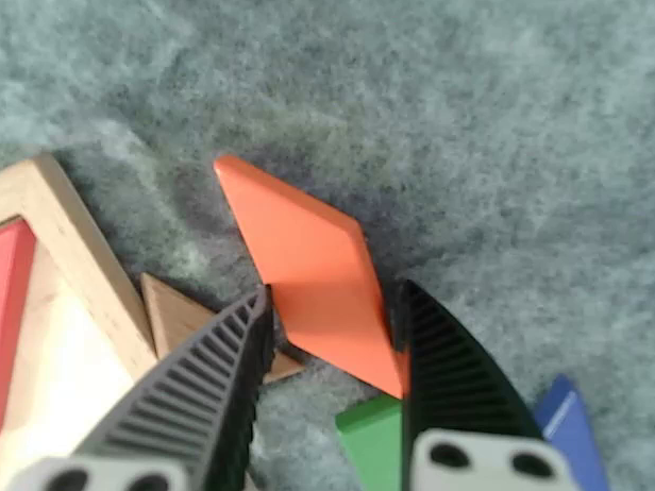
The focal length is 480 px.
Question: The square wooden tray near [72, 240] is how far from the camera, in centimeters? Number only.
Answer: 10.9

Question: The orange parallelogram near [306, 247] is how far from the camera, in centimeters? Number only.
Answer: 10.8

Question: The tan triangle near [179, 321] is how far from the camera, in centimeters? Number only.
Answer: 11.9

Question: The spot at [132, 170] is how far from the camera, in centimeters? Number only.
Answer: 11.3

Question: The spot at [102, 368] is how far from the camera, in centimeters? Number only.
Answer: 12.7

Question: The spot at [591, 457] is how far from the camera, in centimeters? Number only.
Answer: 13.2

